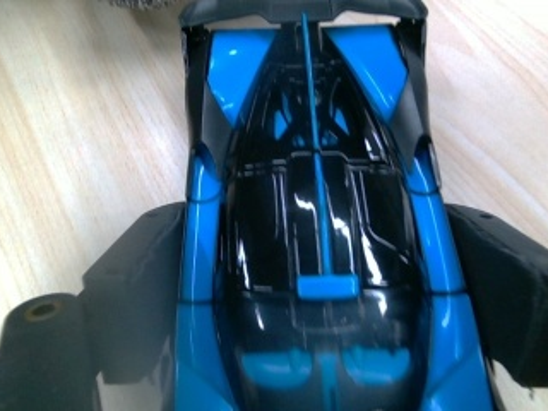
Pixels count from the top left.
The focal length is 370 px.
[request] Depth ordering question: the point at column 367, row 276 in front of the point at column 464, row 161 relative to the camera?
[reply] Yes.
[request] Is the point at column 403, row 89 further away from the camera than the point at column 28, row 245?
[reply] No.
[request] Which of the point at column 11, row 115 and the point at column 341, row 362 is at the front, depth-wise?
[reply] The point at column 341, row 362.
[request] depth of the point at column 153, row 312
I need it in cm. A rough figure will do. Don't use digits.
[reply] Seven centimetres.
